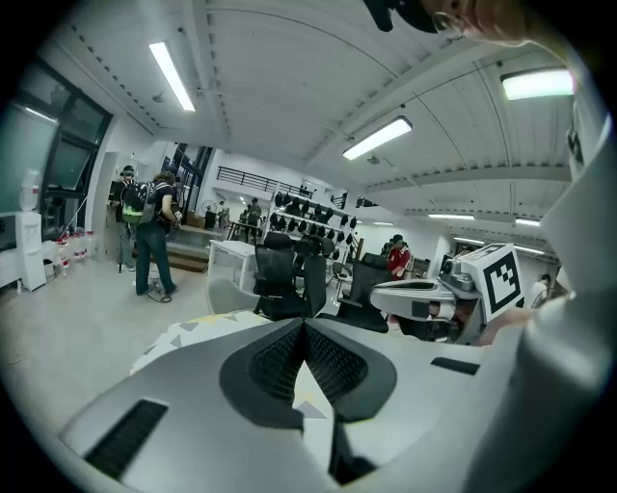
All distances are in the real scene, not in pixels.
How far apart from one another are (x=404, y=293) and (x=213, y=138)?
13.097 feet

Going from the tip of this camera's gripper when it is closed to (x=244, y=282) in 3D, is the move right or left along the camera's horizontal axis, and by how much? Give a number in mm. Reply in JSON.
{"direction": "left", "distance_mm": 789}

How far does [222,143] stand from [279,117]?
1.63 metres

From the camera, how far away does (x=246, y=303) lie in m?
1.01

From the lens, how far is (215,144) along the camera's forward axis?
2.60m

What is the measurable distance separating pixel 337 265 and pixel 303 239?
1.19m

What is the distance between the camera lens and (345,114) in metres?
1.57

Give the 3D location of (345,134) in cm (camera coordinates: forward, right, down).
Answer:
(176.2, 55.9, -164.2)

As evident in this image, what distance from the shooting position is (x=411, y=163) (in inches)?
85.15

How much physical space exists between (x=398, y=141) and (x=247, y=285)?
3.08 metres

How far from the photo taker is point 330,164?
320.7 cm

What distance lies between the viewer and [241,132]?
2372 mm

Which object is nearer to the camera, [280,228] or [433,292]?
[433,292]

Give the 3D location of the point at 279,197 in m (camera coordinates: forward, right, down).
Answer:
(2.691, -0.537, -0.953)

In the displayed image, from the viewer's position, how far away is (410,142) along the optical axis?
1.67 m

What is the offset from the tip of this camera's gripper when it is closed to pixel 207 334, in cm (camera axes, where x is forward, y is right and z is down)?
(34.0, -39.3, 28.7)

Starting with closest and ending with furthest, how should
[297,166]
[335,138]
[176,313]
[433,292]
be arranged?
[433,292] → [176,313] → [335,138] → [297,166]

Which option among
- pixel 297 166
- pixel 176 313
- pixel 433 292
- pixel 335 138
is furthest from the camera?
pixel 297 166

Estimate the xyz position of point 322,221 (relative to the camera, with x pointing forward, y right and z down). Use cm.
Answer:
(316.5, 34.1, -56.0)

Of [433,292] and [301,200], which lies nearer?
[433,292]

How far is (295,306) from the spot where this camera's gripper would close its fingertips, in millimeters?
1377

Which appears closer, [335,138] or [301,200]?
[335,138]

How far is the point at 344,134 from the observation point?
1.76 meters

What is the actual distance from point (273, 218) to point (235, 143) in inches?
81.55

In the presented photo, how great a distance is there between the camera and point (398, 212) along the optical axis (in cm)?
462.3

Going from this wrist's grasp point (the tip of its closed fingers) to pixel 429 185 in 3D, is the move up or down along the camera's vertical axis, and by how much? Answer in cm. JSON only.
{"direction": "up", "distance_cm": 130.6}

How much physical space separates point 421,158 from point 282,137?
259.9 centimetres
